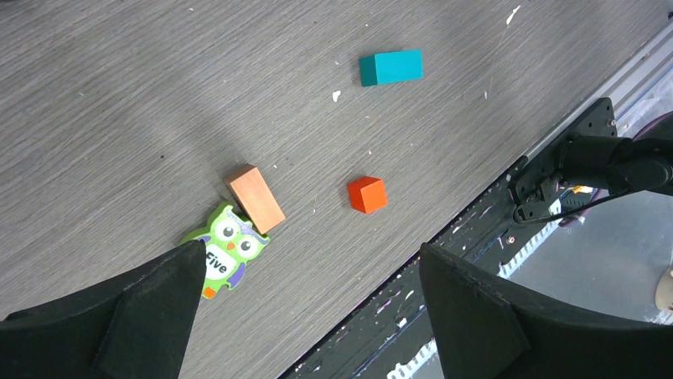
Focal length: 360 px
<question>How big is the gap between the gripper tips and the orange brick at pixel (365, 189) (cm)?</question>
<answer>18.2 cm.</answer>
<question>distance from fingertips to the green owl (cm)?</question>
<answer>roughly 15.3 cm</answer>
<question>In this wrist-cam shot, is the teal block on the left or the right side of the fingers?</question>
<answer>Right.</answer>
